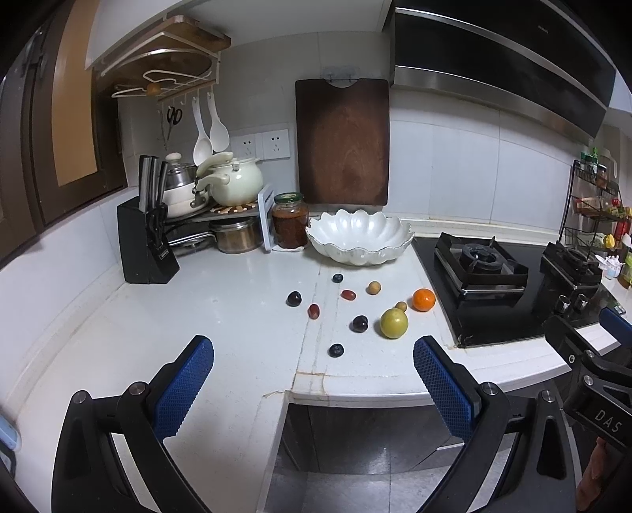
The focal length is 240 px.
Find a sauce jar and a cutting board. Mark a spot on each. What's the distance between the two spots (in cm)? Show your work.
Sauce jar: at (290, 214), depth: about 62.2 cm
Cutting board: at (343, 136), depth: about 61.2 cm
Offset across the image: about 27.4 cm
Depth offset = 62.2 - 61.2 = 1.0 cm
Total distance = sqrt(offset across the image^2 + depth offset^2) = sqrt(27.4^2 + 1.0^2) = 27.4 cm
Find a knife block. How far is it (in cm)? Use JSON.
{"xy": [148, 262], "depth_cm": 51.8}
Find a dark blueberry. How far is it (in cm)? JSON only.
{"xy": [336, 349], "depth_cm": 35.1}
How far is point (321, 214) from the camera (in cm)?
77.8
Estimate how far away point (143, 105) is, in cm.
50.9
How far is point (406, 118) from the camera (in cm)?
57.5
